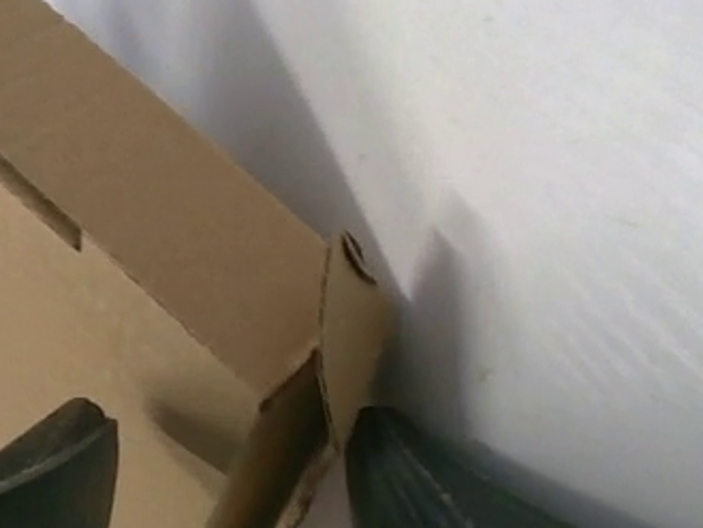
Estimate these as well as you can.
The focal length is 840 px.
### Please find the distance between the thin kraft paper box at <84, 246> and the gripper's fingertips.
From the end effector fingertips to the thin kraft paper box at <84, 246> it is 4.0 cm.

